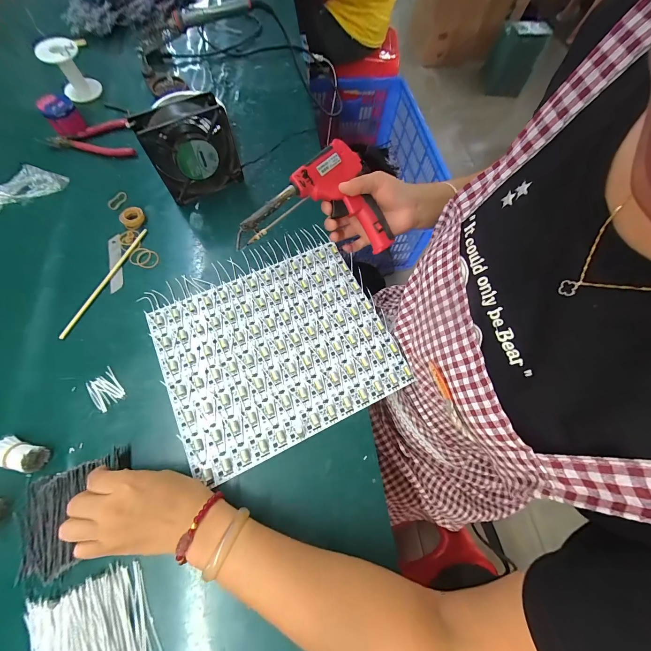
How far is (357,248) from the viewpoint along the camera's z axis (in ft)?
1.433

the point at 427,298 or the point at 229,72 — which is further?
the point at 229,72

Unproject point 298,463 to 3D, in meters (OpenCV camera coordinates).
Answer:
(-0.032, 0.161, 0.327)

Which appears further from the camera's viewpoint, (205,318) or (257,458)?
(205,318)

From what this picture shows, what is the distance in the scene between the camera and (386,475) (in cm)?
44.0

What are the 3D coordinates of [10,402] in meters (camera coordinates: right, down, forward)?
(-0.377, 0.092, 0.333)

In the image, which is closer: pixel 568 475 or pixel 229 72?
pixel 568 475

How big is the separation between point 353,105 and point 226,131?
933mm

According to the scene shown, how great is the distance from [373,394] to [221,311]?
236 millimetres

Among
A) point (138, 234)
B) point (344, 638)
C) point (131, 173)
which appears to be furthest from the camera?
point (131, 173)

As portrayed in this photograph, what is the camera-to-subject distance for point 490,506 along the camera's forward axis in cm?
42.5

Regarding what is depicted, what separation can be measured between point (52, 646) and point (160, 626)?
0.090 meters

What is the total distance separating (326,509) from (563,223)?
33.7cm

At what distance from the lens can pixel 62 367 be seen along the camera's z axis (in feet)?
1.168

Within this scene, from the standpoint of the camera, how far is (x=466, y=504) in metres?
0.418

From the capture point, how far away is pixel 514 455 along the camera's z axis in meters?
0.206

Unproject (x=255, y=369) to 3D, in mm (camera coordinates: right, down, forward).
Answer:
(-91, 58, 365)

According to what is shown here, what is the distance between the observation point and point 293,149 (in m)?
0.520

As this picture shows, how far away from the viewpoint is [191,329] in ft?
1.254

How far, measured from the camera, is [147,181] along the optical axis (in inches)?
18.88

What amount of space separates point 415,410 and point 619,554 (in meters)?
0.227

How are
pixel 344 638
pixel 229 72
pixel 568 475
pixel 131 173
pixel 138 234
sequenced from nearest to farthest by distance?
pixel 568 475
pixel 344 638
pixel 138 234
pixel 131 173
pixel 229 72

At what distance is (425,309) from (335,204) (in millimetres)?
185
